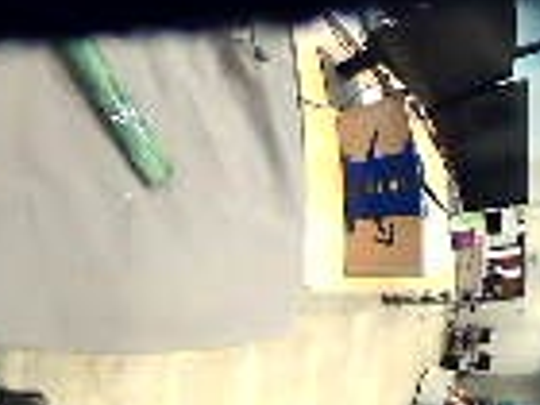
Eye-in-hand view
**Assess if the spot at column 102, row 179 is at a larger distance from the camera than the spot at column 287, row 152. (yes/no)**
No.

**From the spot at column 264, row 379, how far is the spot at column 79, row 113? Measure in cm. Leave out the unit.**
141.9

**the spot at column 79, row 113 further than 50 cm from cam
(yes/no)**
No.

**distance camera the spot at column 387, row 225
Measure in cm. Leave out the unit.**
62.9

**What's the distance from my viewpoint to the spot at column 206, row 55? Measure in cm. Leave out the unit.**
37.5

